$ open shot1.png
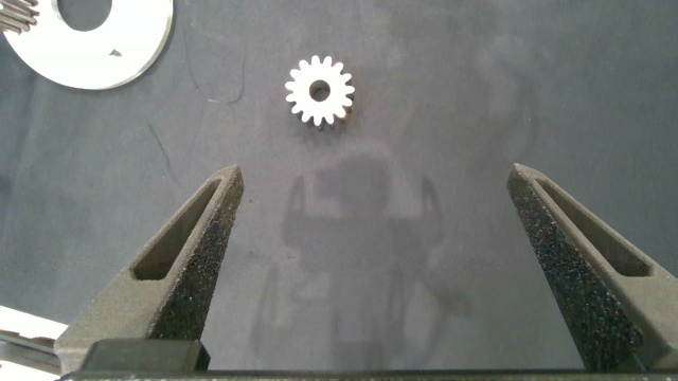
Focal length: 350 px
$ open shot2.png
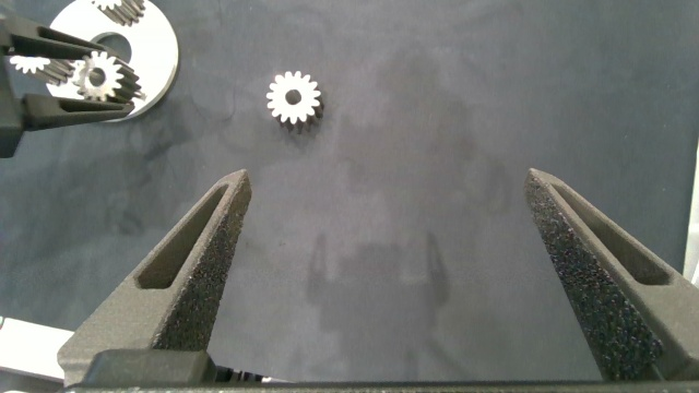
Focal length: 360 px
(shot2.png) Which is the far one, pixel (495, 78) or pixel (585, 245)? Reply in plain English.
Pixel (495, 78), I'd say.
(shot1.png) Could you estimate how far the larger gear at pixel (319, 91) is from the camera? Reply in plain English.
Approximately 27.0 centimetres.
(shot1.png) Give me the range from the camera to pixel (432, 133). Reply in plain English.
27.8 centimetres.
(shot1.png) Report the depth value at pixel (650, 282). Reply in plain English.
7.4 centimetres or so.
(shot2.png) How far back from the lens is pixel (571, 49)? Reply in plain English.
Approximately 35.2 centimetres.
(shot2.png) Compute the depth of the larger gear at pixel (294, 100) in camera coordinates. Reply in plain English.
The camera is 34.0 centimetres from the larger gear at pixel (294, 100).
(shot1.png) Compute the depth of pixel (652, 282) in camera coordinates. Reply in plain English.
Depth: 7.4 centimetres.
